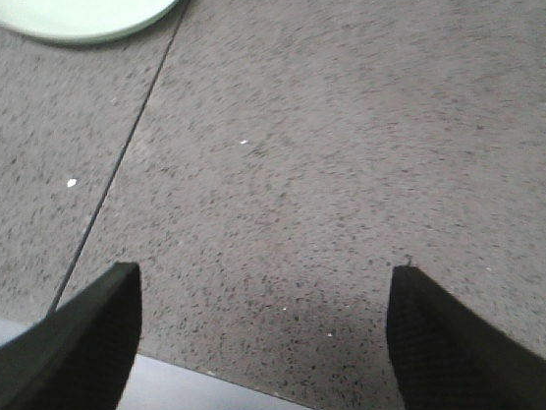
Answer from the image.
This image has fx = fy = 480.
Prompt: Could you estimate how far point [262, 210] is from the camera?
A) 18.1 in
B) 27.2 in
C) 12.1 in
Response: C

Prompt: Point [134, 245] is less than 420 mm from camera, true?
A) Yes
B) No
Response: A

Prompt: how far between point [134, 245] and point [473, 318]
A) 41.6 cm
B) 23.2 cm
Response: B

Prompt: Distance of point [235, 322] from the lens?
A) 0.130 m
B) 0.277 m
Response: B

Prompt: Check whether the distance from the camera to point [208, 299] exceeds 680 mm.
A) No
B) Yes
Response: A

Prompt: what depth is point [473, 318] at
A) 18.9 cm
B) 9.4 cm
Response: B

